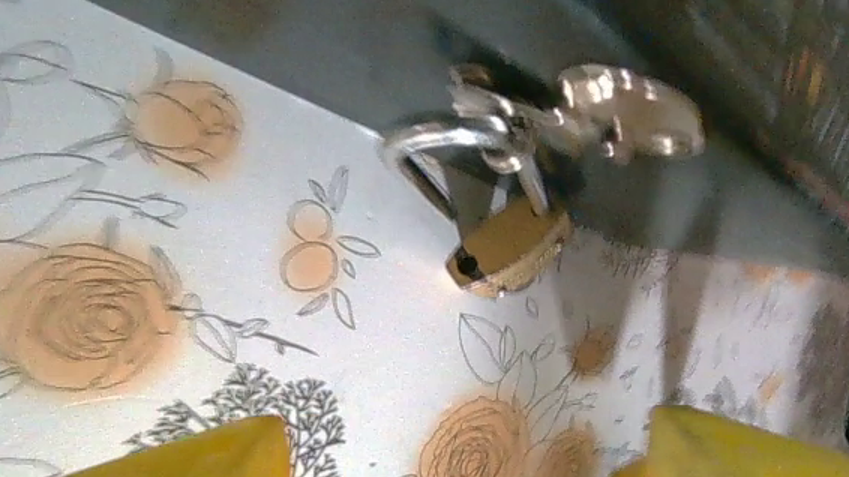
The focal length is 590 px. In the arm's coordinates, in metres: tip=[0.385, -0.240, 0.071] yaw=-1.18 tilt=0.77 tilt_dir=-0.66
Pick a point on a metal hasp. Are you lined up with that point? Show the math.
Metal hasp: pixel (617, 113)
Going straight down, the gripper lands at: (321, 362)
Offset right in the picture ≈ 0.002 m
Offset up in the picture ≈ 0.050 m
Picture right, in the arm's axes = (cos(yaw), sin(yaw)) = (cos(-1.18), sin(-1.18)) = (0.381, -0.925)
Picture up, in the arm's axes = (-sin(yaw), cos(yaw)) = (0.925, 0.381)
Move = offset right × picture right + offset up × picture up = 0.002 × (0.381, -0.925) + 0.050 × (0.925, 0.381) = (0.047, 0.017) m
New position = tip + move = (0.385, -0.240) + (0.047, 0.017) = (0.432, -0.223) m
Length of the move = √(0.047² + 0.017²) = 0.050 m
Lined up (within 0.02 m)? 0.050 ≥ 0.02, so no
